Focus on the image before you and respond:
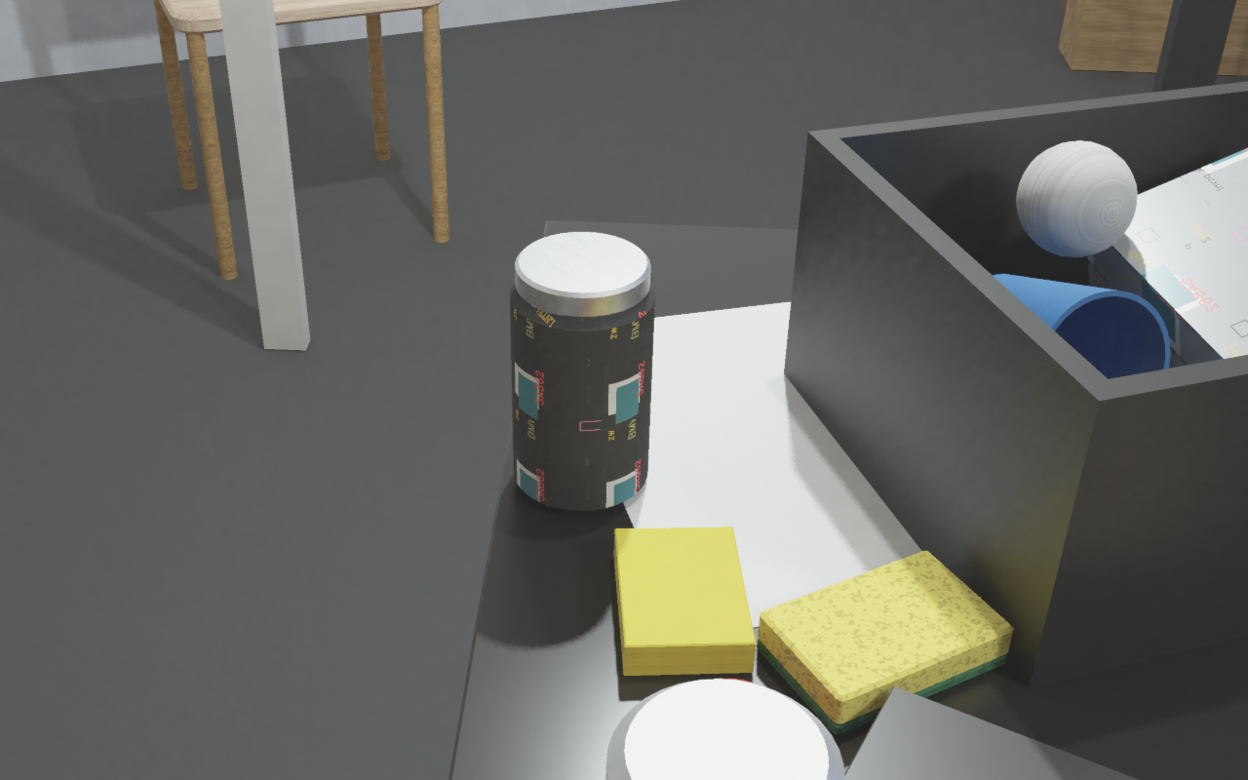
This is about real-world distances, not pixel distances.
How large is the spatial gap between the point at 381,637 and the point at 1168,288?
1.164 meters

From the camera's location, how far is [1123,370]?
0.778m

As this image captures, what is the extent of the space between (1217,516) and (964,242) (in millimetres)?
287

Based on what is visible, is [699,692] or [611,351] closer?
[699,692]

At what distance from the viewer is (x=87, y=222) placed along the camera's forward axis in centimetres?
263.5

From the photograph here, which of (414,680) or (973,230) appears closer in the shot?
(973,230)

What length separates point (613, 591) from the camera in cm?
76.8

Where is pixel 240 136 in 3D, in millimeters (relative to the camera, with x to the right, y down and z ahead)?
(-552, -364, 2085)

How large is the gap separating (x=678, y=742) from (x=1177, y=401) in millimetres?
398

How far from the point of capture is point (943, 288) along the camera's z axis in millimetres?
734

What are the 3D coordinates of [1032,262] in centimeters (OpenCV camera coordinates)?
(26.8, -8.3, 95.0)

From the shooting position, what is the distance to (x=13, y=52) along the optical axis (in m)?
3.169

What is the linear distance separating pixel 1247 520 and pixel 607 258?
345 millimetres

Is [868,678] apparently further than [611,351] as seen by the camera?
No

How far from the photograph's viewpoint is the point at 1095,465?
2.108 feet

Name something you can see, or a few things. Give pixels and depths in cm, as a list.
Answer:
- ball (1076,199): 80.6 cm
- box (682,602): 73.0 cm

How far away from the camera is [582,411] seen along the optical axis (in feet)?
2.551

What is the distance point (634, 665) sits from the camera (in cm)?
71.0
